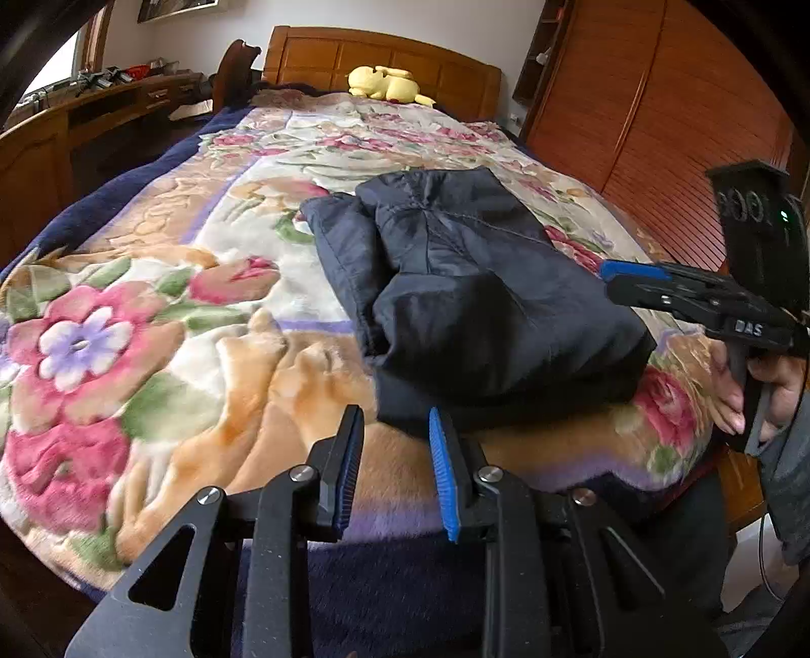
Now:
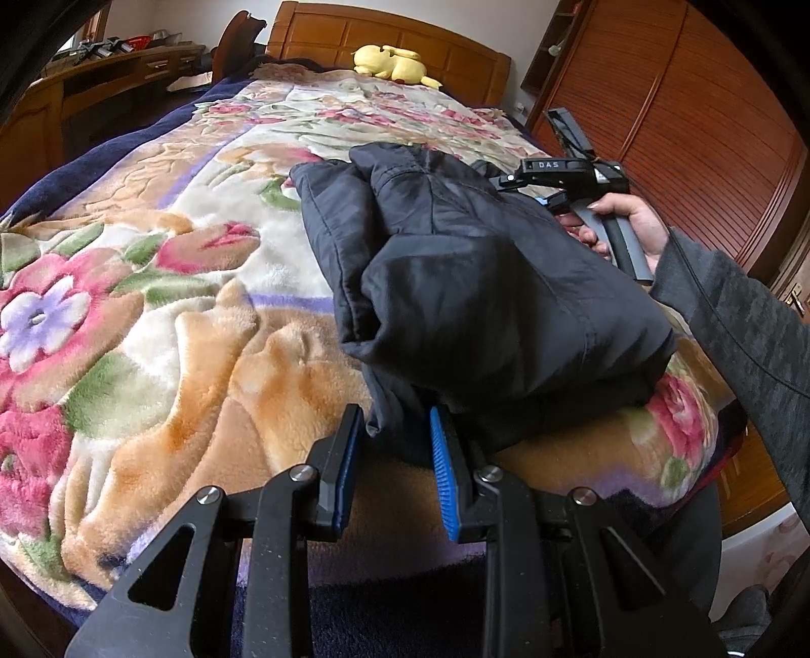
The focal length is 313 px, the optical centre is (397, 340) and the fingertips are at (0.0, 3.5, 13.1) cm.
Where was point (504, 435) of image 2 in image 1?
[498, 425]
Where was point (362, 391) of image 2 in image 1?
[375, 391]
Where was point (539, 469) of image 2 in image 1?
[526, 455]
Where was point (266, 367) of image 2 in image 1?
[297, 378]
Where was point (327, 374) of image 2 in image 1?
[347, 380]
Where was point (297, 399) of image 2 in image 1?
[325, 399]
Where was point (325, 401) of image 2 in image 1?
[347, 398]
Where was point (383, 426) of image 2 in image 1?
[392, 416]
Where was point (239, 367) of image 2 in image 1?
[275, 379]
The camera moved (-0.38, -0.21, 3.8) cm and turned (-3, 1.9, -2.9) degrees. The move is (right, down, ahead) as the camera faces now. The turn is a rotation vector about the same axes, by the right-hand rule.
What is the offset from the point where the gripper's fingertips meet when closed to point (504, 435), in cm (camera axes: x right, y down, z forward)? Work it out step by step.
Same point in image 1: (498, 425)
Lens distortion: too large to triangulate
Estimated depth ≈ 13.1 cm
Right of the camera ≈ 4.8 cm
Down from the camera ≈ 4.3 cm
Offset = (right, down, depth) - fingertips = (4.8, 4.3, 13.1) - (0.0, 3.5, 13.1) = (4.8, 0.8, 0.0) cm
Between the fingers? maybe
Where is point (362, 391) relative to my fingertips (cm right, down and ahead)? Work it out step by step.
Same point in image 1: (375, 391)
Lens distortion: too large to triangulate
Estimated depth ≈ 13.6 cm
Right of the camera = (x - centre x) × depth / focal length = (362 - 397) × 13.6 / 313 = -1.5 cm
Down from the camera = (y - centre y) × depth / focal length = (391 - 340) × 13.6 / 313 = 2.2 cm
Offset = (right, down, depth) - fingertips = (-1.5, 2.2, 13.6) - (0.0, 3.5, 13.1) = (-1.5, -1.3, 0.5) cm
Between the fingers? maybe
